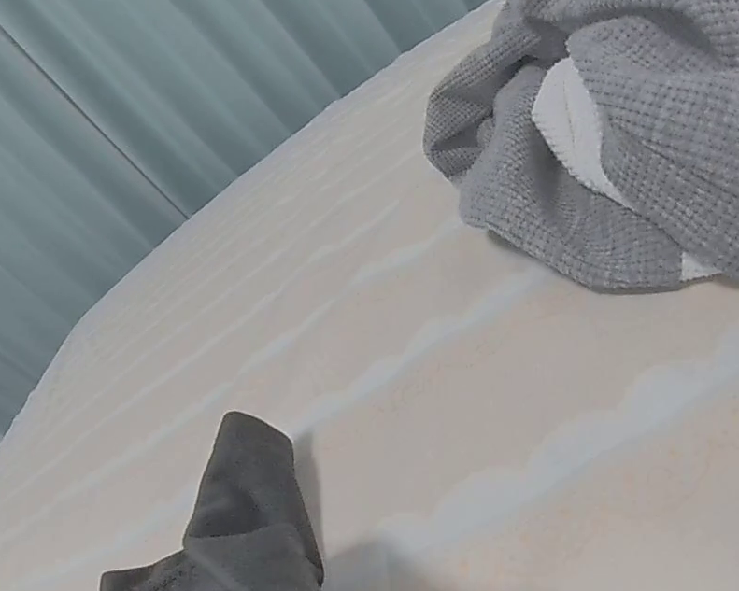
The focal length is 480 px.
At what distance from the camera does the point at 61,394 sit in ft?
2.262

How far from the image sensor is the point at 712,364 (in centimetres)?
10.7

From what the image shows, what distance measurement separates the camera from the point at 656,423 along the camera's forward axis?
4.17 inches

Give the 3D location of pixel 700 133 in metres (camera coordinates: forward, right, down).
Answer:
(0.107, 0.082, -0.044)

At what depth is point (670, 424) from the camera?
10.3 centimetres

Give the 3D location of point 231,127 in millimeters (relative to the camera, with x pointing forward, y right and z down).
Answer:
(1327, -383, -478)

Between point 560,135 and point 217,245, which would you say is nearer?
point 560,135

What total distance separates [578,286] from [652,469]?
0.075m

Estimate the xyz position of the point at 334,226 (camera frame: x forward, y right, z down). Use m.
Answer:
(0.362, -0.025, -0.051)

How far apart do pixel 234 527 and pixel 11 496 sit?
0.561m

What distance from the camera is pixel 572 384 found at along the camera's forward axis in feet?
0.429

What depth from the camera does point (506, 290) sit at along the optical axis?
181 mm

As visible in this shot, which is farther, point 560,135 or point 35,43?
point 35,43

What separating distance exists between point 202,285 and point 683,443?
487mm

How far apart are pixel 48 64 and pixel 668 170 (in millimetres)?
1640

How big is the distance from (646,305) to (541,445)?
5.4cm

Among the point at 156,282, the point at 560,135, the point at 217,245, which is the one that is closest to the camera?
the point at 560,135

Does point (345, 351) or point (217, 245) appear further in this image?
point (217, 245)

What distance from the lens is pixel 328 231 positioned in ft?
1.194

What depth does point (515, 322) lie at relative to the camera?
16.5 centimetres

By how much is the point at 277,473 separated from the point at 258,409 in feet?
0.265

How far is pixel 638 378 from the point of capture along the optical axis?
11.8 centimetres

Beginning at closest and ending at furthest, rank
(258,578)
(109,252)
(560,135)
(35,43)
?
(258,578)
(560,135)
(35,43)
(109,252)
